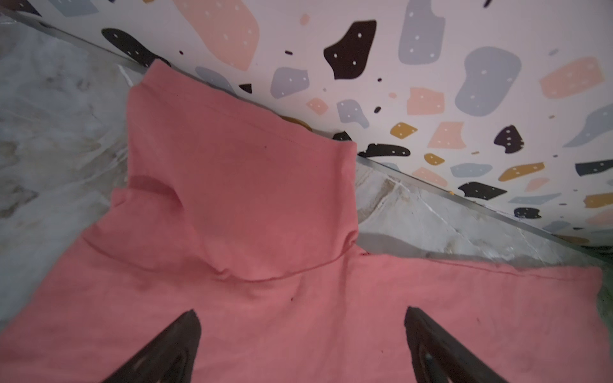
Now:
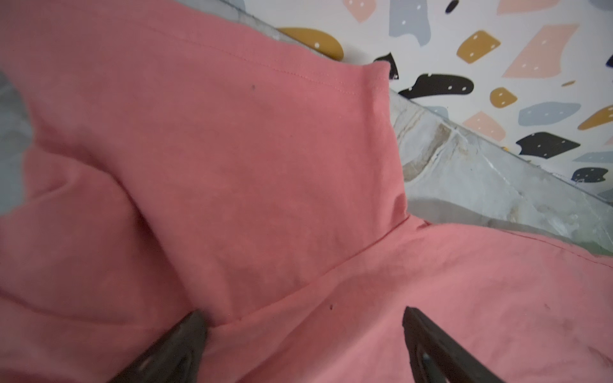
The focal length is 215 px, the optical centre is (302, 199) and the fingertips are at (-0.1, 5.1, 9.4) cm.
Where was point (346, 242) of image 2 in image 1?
[310, 257]
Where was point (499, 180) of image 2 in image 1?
[438, 220]
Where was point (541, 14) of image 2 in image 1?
[437, 116]
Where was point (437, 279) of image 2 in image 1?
[377, 298]
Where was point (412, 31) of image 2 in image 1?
[356, 120]
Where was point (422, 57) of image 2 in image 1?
[367, 134]
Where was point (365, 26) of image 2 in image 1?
[323, 117]
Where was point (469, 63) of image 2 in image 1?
[401, 139]
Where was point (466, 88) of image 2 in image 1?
[405, 152]
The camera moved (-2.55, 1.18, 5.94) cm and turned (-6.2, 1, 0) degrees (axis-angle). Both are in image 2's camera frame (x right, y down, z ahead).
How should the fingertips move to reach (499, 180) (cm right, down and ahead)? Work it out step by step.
Match in image 1: (438, 220)
Lens distortion: small
Corrected for the turn = (438, 220) rotated by (6.2, -1, 0) degrees = (432, 197)
Shift in x = 432 - 499 = -67 px
Pixels from centre = 432 - 302 = 130 px
Depth = (focal length * move right - pixels from centre * move ahead) / shift = (215 * (-2.55) - 130 * 5.94) / (-67) = (-548.25 - 772.2) / (-67) = -1320.45 / (-67) = 19.7 cm
Right of the camera = (x - centre x) * depth / focal length = (499 - 302) * 19.7 / 215 = 18.1 cm
Down from the camera = (y - centre y) * depth / focal length = (180 - 199) * 19.7 / 215 = -1.7 cm
Offset = (right, down, depth) - fingertips = (18.1, -1.7, 19.7) - (-0.1, 5.1, 9.4) = (18.2, -6.8, 10.3) cm
Would the fingertips close on that exact spot? no
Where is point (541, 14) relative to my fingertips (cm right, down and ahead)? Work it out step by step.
Match in image 1: (437, 116)
Lens distortion: small
Corrected for the turn = (437, 116) rotated by (6.2, -1, 0) degrees = (438, 89)
Shift in x = 438 - 541 = -103 px
Pixels from centre = 438 - 302 = 136 px
Depth = (focal length * move right - pixels from centre * move ahead) / shift = (215 * (-2.55) - 136 * 5.94) / (-103) = (-548.25 - 807.84) / (-103) = -1356.09 / (-103) = 13.2 cm
Right of the camera ≈ 14.7 cm
Down from the camera ≈ -10.7 cm
Offset = (right, down, depth) - fingertips = (14.7, -10.7, 13.2) - (-0.1, 5.1, 9.4) = (14.8, -15.8, 3.8) cm
Would the fingertips close on that exact spot? no
